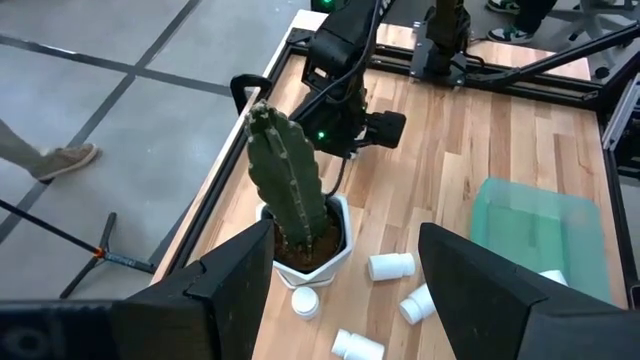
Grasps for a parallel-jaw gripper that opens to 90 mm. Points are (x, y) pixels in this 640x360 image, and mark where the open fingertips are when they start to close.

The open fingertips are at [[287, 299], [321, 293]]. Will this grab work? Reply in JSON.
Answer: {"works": true}

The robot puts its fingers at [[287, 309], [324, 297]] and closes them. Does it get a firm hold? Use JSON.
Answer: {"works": true}

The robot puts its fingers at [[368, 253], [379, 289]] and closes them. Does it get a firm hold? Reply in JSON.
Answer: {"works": true}

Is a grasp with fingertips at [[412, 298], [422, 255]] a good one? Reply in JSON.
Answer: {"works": false, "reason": "slips"}

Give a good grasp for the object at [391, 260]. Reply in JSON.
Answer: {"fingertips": [[386, 252], [393, 285]]}

